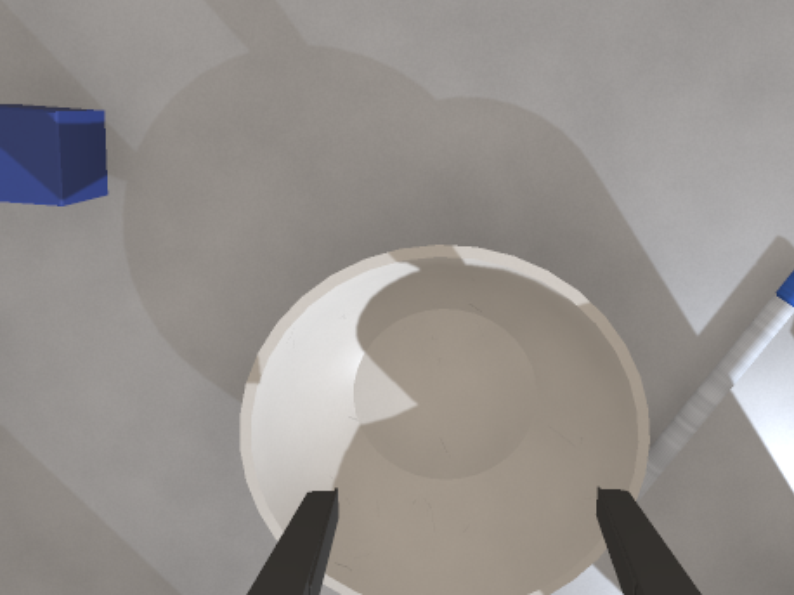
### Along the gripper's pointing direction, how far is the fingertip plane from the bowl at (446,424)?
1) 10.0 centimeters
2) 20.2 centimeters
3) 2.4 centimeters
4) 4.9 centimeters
4) 4.9 centimeters

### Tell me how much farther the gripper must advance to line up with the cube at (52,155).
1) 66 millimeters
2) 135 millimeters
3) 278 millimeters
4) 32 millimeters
4) 32 millimeters

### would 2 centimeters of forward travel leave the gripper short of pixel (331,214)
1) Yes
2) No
1) Yes

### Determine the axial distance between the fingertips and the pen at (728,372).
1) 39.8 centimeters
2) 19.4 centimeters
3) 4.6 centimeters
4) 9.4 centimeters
3) 4.6 centimeters

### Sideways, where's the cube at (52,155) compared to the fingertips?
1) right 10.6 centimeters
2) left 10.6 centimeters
2) left 10.6 centimeters

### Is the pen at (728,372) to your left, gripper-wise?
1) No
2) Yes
1) No

